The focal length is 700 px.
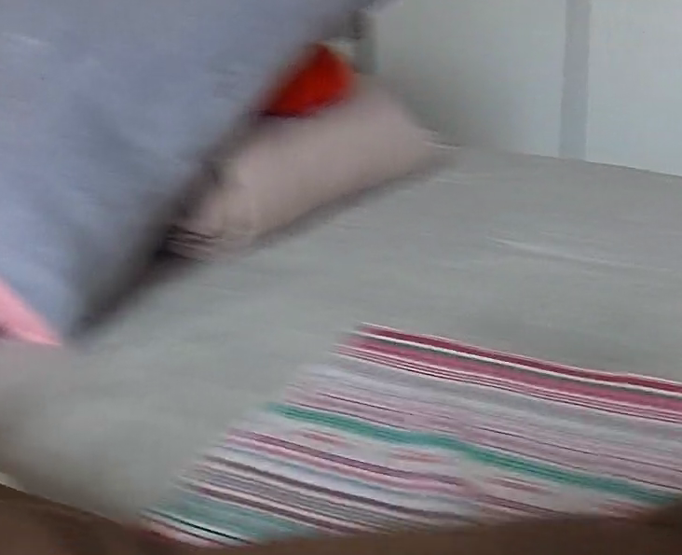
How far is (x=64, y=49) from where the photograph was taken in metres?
0.761

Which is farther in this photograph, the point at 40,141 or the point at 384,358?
the point at 40,141

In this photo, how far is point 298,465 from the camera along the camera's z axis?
0.437m

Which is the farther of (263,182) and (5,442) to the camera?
(263,182)

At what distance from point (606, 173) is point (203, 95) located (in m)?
0.820

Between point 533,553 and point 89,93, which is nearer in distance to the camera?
point 533,553

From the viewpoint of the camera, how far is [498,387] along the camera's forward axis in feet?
1.703

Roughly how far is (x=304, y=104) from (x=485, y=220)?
32.9 centimetres

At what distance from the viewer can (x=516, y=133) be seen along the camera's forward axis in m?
2.163

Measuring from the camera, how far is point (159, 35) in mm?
801

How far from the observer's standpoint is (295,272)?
80.0 centimetres

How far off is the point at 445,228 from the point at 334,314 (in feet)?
1.043

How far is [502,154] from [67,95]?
944mm

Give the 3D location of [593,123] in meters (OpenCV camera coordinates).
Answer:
(0.755, -0.501, 2.023)

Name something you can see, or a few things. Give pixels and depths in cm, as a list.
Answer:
- beige pillow [315,161]: 100.9 cm
- pale grey sheet [557,255]: 82.2 cm
- blue-grey pillow [90,116]: 73.3 cm

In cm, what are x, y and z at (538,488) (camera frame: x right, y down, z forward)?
(11.9, 12.7, 39.6)

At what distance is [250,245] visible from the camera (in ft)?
3.010

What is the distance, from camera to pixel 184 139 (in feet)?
2.573
